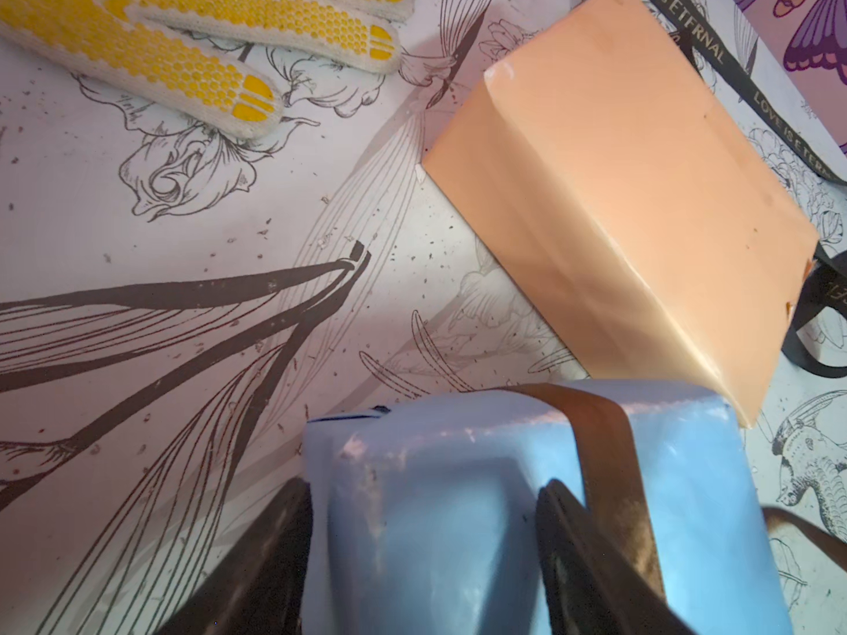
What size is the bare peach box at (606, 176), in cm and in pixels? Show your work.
Real span ≈ 16.6 cm
Edges: (509, 54), (769, 382)
Span in pixels = √((769 - 509)² + (382 - 54)²) = 419 px
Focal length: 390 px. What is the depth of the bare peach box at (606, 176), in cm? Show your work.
Distance = focal length × real span / span in pixels = 390 × 16.6 / 419 = 15.5 cm
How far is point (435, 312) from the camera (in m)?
0.184
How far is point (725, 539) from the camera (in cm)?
11.3
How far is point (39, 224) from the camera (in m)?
0.138
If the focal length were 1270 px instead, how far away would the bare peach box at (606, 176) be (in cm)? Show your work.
Distance = focal length × real span / span in pixels = 1270 × 16.6 / 419 = 50.3 cm
